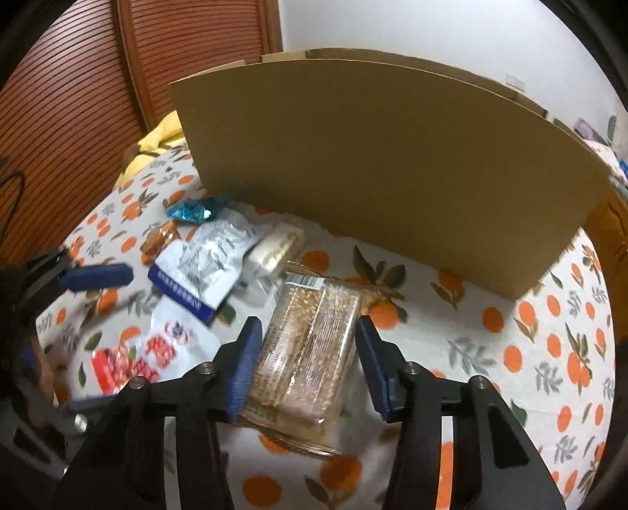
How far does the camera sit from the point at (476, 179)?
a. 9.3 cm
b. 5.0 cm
a. 9.3 cm
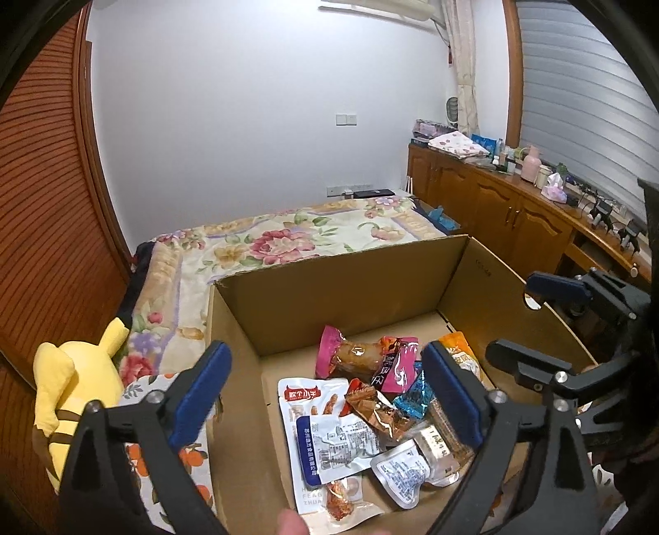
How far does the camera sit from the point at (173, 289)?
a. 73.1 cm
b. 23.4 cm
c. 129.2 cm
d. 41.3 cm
a. 73.1 cm
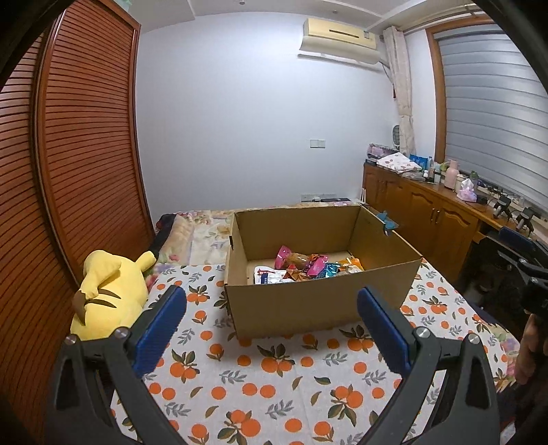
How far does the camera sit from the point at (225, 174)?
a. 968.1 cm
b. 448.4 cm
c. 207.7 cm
c. 207.7 cm
